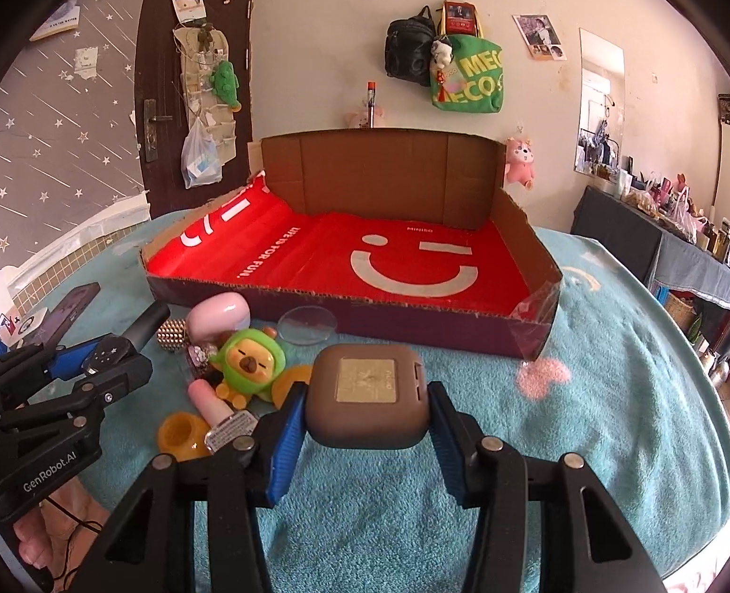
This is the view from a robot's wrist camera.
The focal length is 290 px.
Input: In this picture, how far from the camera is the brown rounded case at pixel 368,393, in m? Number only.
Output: 0.104
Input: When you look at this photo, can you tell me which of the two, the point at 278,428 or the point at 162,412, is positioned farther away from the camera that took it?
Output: point at 162,412
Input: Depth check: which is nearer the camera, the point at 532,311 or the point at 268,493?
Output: point at 268,493
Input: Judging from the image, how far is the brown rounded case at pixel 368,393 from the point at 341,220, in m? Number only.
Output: 0.336
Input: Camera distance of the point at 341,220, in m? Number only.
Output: 0.405
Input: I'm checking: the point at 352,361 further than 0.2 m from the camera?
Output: no
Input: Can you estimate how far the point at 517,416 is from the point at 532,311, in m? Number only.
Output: 0.066
